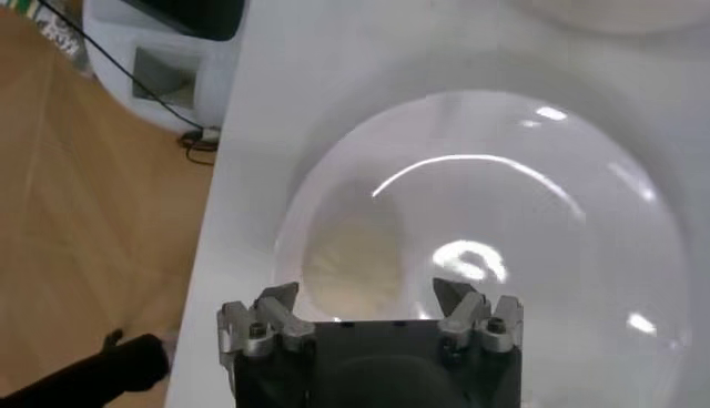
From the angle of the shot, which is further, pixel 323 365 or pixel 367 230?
pixel 367 230

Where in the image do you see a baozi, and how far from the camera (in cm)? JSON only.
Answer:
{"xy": [354, 255], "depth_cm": 30.7}

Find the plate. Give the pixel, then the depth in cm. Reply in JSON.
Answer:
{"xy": [578, 223], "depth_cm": 29.1}

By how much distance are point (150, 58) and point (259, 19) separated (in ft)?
2.508

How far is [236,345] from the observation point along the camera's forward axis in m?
0.155

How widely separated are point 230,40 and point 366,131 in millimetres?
725

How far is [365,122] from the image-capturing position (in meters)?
0.285

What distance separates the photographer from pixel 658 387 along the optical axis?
27.5 cm

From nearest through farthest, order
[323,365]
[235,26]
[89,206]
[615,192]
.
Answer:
[323,365]
[615,192]
[235,26]
[89,206]

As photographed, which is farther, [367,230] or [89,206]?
[89,206]

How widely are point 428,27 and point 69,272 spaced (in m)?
1.365

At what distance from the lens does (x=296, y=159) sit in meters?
0.319

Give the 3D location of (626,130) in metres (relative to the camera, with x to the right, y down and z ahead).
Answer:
(0.218, -0.065, 0.293)

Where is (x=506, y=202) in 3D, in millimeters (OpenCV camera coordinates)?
(121, -7, 297)

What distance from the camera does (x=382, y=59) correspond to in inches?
12.31

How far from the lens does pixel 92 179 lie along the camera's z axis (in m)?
1.165

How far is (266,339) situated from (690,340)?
0.334 m

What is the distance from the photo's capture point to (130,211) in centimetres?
115.1

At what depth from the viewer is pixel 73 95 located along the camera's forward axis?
1173 mm
